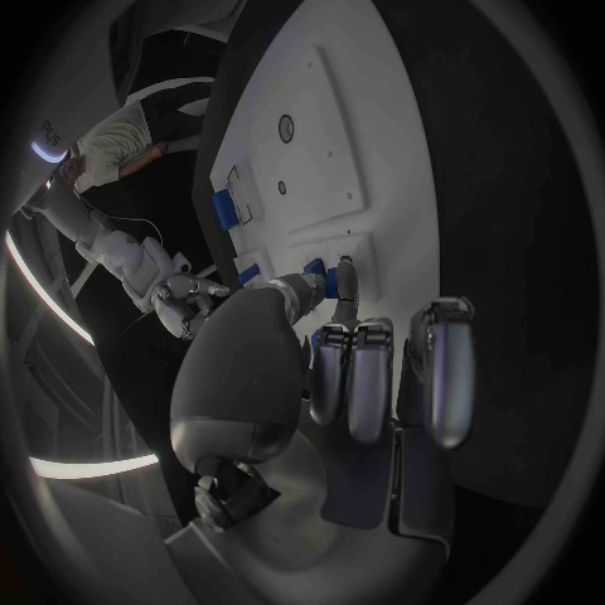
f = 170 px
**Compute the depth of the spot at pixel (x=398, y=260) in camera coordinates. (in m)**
Roughly 0.122 meters.

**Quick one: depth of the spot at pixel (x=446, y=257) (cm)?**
Roughly 9.5 centimeters.

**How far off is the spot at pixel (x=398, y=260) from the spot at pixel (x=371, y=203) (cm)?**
Roughly 4.1 centimeters.

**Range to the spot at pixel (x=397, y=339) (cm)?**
Roughly 15.4 centimeters.

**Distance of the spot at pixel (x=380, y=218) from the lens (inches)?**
Roughly 4.7 inches.

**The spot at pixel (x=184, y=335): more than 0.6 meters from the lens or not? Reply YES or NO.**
NO.

